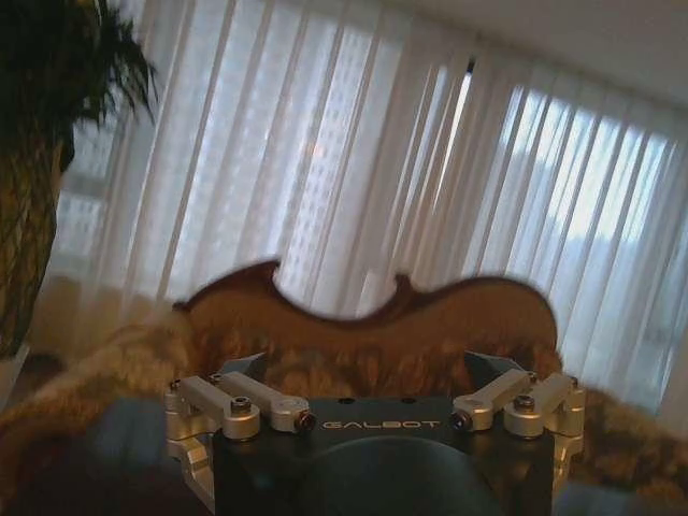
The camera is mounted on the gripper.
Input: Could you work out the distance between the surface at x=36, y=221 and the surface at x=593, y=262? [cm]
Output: 284.4 centimeters
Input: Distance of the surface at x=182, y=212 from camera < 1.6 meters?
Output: no
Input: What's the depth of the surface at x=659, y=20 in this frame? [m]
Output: 1.671 meters
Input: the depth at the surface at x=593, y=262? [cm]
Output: 259.0 centimeters
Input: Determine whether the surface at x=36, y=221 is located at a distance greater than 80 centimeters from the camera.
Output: yes
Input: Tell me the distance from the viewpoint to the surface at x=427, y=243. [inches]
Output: 95.7 inches
